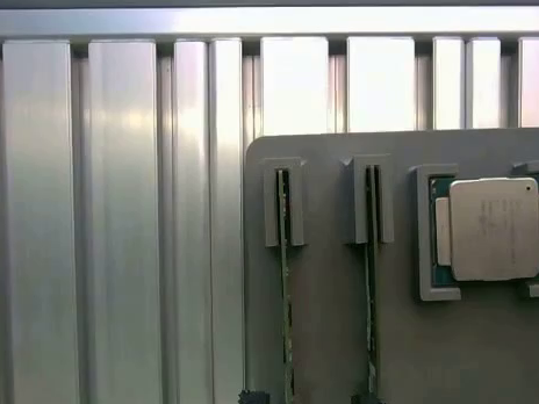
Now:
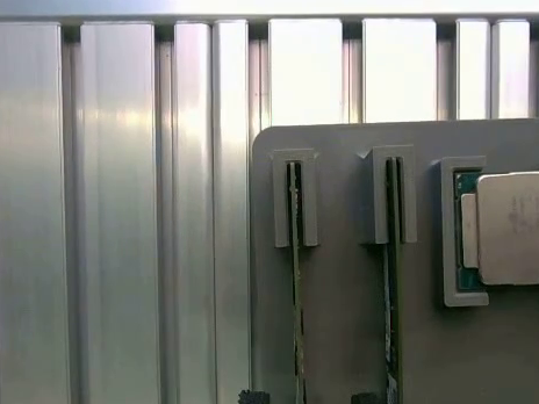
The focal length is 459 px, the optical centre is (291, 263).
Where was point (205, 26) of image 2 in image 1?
[202, 43]
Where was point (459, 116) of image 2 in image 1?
[436, 125]
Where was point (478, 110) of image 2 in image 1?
[453, 120]
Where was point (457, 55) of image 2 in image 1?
[434, 69]
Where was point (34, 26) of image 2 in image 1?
[45, 43]
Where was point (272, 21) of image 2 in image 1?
[264, 39]
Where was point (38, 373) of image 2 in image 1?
[49, 361]
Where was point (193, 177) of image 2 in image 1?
[191, 181]
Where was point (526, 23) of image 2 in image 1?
[497, 41]
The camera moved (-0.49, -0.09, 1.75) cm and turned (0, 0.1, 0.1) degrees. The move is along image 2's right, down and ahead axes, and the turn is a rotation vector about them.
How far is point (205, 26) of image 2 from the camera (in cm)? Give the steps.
Match in image 1: (202, 43)
Lens distortion: small
Corrected for the turn = (202, 43) rotated by (0, -0.1, -0.1) degrees = (201, 43)
Disparity in y = 43 - 26 = 17 px
Pixels from centre = 43 - 263 = -220 px
Depth = (focal length * move down - pixels from centre * move ahead) / disparity = (459 * (-0.09) - (-220) * 1.75) / 17 = (-41.31 - (-385)) / 17 = 343.69 / 17 = 20.2 cm
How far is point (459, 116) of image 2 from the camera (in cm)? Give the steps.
Match in image 1: (436, 125)
Lens distortion: small
Corrected for the turn = (436, 125) rotated by (0, -0.1, -0.1) degrees = (435, 125)
Disparity in x = 435 - 459 = -24 px
Pixels from centre = 435 - 291 = 144 px
Depth = (focal length * move right - pixels from centre * move ahead) / disparity = (459 * (-0.49) - 144 * 1.75) / (-24) = (-224.91 - 252) / (-24) = -476.91 / (-24) = 19.9 cm
